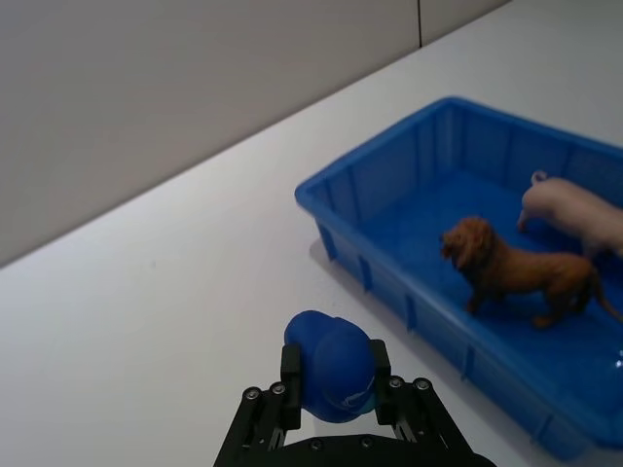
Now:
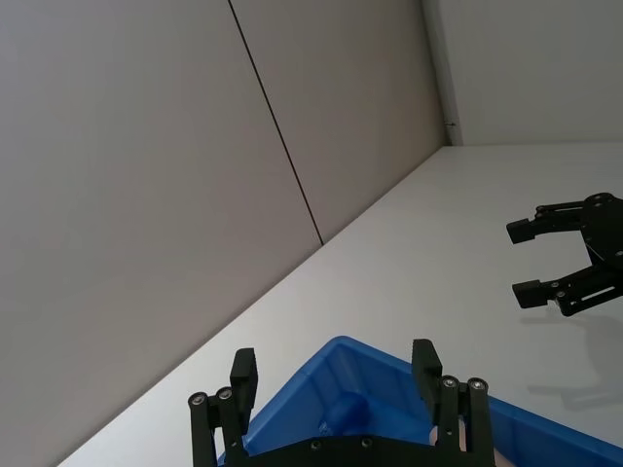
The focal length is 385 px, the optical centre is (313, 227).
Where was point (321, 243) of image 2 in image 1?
[420, 45]
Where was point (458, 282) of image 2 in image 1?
[575, 95]
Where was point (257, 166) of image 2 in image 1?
out of view
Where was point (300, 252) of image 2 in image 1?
[396, 49]
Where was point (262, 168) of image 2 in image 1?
out of view
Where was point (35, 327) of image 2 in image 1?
[138, 43]
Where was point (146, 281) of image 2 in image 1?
[243, 28]
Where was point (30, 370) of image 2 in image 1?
[133, 87]
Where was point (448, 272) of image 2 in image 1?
[565, 86]
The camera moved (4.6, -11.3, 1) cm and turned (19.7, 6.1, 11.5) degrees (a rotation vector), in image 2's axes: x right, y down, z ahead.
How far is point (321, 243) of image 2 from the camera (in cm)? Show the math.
In image 1: (420, 45)
Lens distortion: small
Without the rotation = (420, 45) rotated by (-19.7, -6.1, -11.5) degrees = (347, 179)
Parallax in y = 179 - 243 = -64 px
Pixels from centre = 179 - 227 = -48 px
Depth = (focal length * move down - pixels from centre * move ahead) / parallax = (385 * (-11.3) - (-48) * 1) / (-64) = (-4350.5 - (-48)) / (-64) = -4302.5 / (-64) = 67.2 cm
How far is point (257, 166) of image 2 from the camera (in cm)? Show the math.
In image 1: out of view, so can't triangulate
Estimated depth ≈ 56.1 cm
